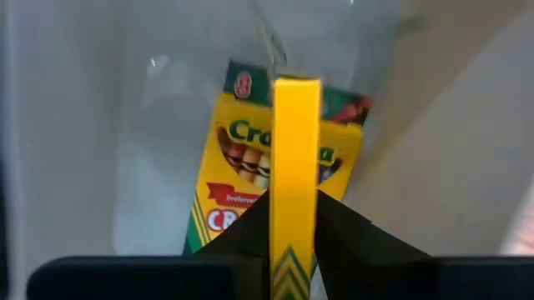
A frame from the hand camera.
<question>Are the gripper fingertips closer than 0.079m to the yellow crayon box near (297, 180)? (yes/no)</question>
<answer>yes</answer>
